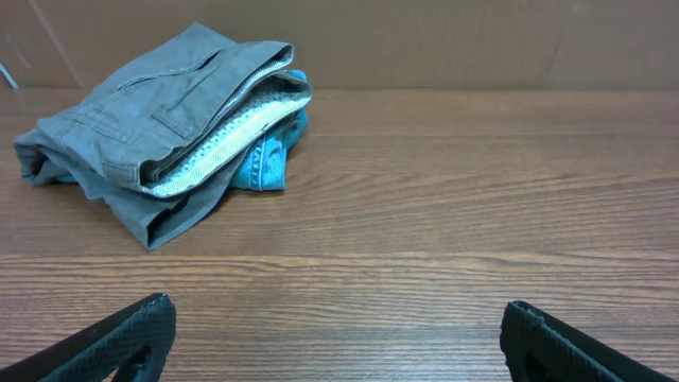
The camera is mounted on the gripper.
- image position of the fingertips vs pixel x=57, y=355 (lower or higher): higher
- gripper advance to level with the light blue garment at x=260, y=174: 0.263 meters
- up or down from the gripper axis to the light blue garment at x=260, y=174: down
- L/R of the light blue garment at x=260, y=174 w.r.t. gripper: left
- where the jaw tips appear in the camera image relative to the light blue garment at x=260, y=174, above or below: below
